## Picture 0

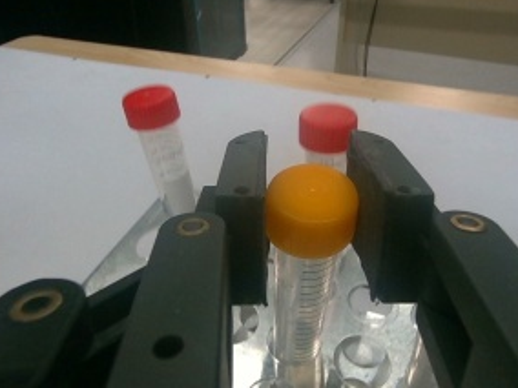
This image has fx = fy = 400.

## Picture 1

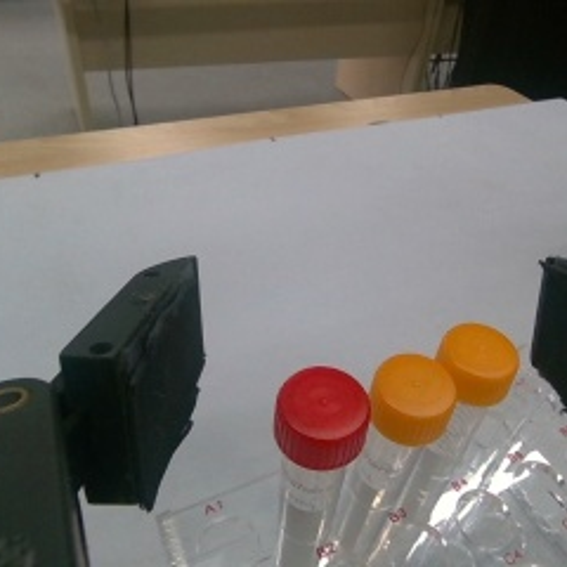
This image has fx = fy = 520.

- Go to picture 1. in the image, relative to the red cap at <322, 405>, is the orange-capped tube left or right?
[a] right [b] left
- [a] right
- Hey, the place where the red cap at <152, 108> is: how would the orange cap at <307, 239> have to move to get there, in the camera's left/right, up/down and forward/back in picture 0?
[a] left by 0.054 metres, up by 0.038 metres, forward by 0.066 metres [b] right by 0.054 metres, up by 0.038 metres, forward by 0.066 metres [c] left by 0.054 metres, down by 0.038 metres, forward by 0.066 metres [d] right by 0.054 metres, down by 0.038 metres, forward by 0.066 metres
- [a] left by 0.054 metres, up by 0.038 metres, forward by 0.066 metres
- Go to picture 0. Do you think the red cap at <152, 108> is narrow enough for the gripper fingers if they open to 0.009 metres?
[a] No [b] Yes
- [a] No
